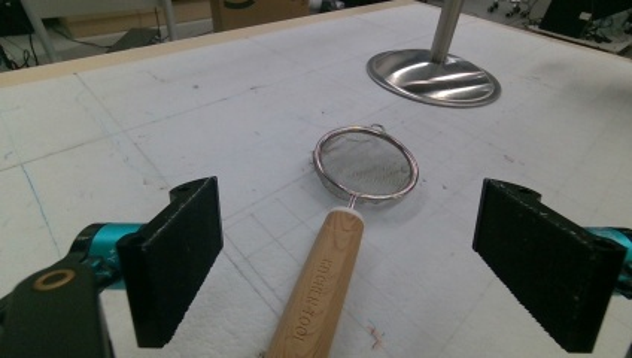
Q1. Need to know if pixel (x=611, y=82) is further from the camera than pixel (x=346, y=167). Answer yes or no.
A1. Yes.

Q2. Need to know if the strainer at pixel (x=365, y=166) is further from the camera than pixel (x=340, y=100). Answer yes or no.
A2. No.

Q3. Need to know if the white gridded worktop at pixel (x=151, y=126) is further from the camera than pixel (x=167, y=252). Answer yes or no.
A3. Yes.

Q4. Need to know if pixel (x=440, y=334) is further from the camera than pixel (x=568, y=63). Answer yes or no.
A4. No.

Q5. What distance separates the white gridded worktop at pixel (x=151, y=126) from the strainer at pixel (x=365, y=166) in cm? Leave out the unit.
A5. 17.4

Q6. Depth estimate for pixel (x=32, y=209), please. Measure in cm. Leave out the unit.
A6. 18.5

